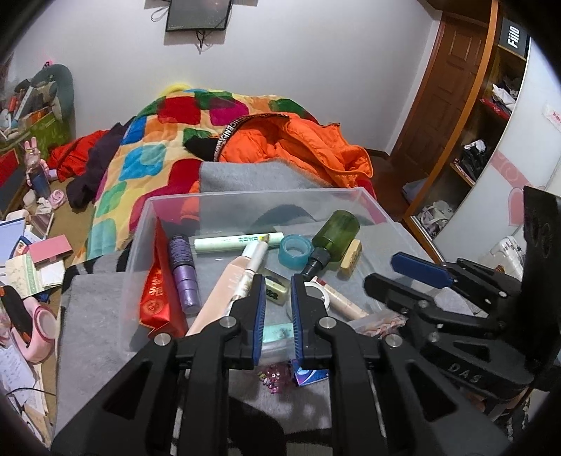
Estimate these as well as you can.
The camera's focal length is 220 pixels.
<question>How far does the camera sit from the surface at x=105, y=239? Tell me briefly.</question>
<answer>Around 33.1 cm.</answer>
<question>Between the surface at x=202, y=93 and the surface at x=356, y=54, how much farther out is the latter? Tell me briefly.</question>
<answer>The surface at x=356, y=54 is farther by 63.7 cm.</answer>
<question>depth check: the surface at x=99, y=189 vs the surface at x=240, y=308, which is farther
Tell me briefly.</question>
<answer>The surface at x=99, y=189 is further.</answer>
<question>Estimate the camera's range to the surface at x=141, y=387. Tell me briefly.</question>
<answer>Estimated at 4.3 cm.</answer>
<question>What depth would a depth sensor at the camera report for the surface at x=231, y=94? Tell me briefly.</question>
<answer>It's about 72.0 cm away.</answer>
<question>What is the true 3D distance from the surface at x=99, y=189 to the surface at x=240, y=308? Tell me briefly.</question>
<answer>Estimated: 60.3 cm.</answer>
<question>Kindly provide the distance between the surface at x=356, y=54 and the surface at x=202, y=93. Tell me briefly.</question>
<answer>It's about 147.0 cm.</answer>
